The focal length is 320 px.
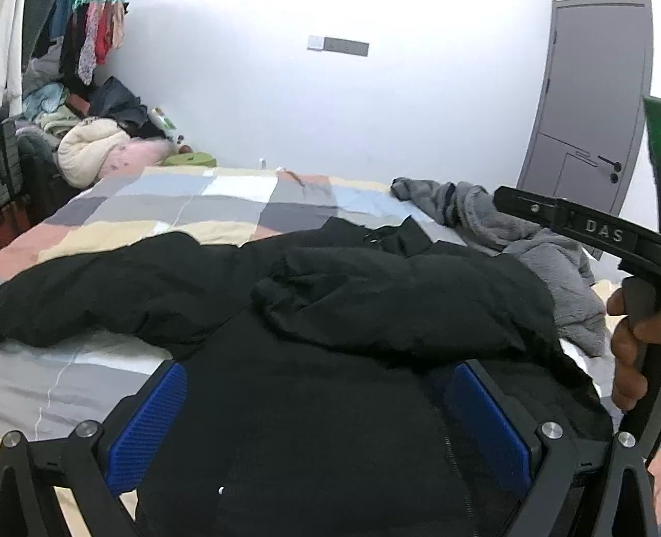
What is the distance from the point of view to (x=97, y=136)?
1203mm

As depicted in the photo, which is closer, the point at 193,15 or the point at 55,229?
the point at 55,229

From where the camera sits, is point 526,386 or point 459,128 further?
point 459,128

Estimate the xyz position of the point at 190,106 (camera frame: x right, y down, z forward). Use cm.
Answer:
(-81.7, -96.7, 155.6)

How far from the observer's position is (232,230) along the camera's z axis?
614mm

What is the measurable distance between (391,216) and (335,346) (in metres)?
0.54

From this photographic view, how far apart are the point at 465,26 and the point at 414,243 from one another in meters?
1.75

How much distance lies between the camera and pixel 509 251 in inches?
23.90

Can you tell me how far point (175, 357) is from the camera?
12.50 inches

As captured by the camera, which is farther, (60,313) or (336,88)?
(336,88)

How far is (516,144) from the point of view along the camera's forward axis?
1.77m

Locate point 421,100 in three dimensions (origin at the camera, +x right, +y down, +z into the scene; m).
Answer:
(0.553, -0.999, 1.638)

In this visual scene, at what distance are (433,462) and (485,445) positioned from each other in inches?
7.81

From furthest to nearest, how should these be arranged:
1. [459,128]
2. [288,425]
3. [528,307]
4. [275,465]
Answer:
[459,128] → [528,307] → [288,425] → [275,465]

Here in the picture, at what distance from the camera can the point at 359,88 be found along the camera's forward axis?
159.2 cm

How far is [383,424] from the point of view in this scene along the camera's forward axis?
266 millimetres

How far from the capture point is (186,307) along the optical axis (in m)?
0.34

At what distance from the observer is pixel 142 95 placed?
1.46m

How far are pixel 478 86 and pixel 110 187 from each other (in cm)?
199.5

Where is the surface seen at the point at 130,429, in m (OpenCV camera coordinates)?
(-0.054, 0.044, 0.064)

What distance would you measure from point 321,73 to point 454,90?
31.70 inches

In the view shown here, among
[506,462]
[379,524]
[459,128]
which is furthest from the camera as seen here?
[459,128]

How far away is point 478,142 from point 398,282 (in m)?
1.86
